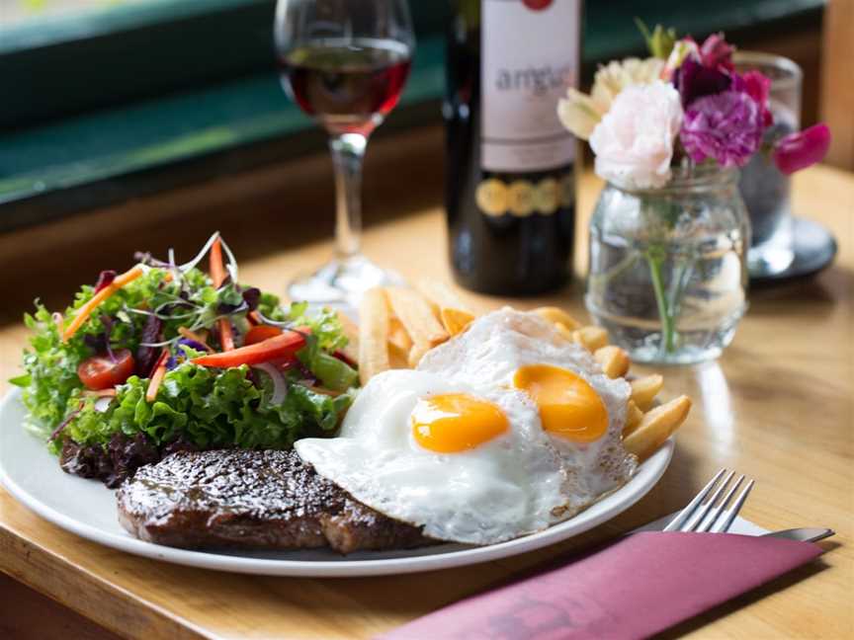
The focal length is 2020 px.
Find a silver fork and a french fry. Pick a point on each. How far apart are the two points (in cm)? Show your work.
Silver fork: at (712, 507), depth ≈ 82.8 cm
French fry: at (373, 335), depth ≈ 91.7 cm
Offset across the image ≈ 15.8 cm
Depth offset = 91.7 − 82.8 = 8.9 cm
Distance = √(offset across the image² + depth offset²) = √(15.8² + 8.9²) = 18.1 cm
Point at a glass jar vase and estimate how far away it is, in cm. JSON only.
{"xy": [670, 266], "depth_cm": 96.7}
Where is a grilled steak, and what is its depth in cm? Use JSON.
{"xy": [250, 506], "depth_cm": 77.4}
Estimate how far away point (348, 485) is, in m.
0.782
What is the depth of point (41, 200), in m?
1.091
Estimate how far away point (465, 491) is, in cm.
78.2
